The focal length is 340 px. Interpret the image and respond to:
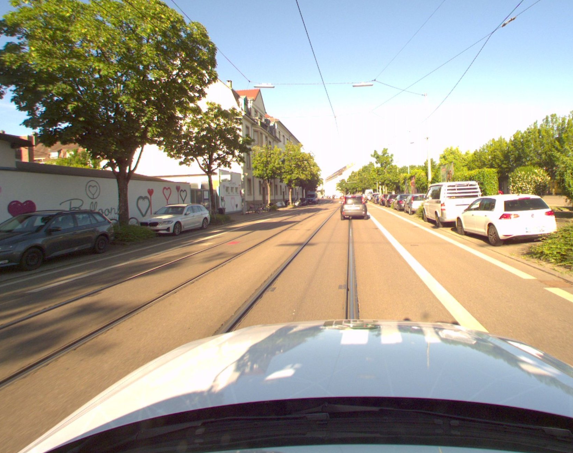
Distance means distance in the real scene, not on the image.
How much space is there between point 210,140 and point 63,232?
37.0 feet

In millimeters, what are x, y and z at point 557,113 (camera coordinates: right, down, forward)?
(34718, -14154, 36585)

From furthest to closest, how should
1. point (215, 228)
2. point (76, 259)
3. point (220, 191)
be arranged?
point (220, 191) → point (215, 228) → point (76, 259)

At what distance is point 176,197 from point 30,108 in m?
12.3

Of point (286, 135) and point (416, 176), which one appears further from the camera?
point (286, 135)

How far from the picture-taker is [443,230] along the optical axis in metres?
13.2

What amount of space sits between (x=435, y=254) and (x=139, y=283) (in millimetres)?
6591

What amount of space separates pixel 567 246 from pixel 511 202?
8.47ft

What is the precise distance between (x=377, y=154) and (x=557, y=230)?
41.4m

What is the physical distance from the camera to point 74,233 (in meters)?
11.5

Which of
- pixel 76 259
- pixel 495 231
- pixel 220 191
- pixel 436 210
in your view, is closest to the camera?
pixel 495 231

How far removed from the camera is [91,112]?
42.2 ft

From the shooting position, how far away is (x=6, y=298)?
7091 mm

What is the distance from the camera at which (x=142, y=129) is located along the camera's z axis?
14.4 meters

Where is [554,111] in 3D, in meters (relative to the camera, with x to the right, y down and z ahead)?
(34.35, -14.30, 36.65)

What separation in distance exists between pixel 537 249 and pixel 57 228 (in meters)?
12.6

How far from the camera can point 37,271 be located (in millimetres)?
10252

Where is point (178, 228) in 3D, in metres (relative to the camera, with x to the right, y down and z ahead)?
(-5.08, 0.00, 17.77)

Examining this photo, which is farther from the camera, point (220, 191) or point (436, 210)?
point (220, 191)

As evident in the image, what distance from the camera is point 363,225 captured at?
15.9 m

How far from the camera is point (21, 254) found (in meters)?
10.0

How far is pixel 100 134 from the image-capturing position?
13.9m

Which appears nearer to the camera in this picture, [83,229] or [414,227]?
[83,229]
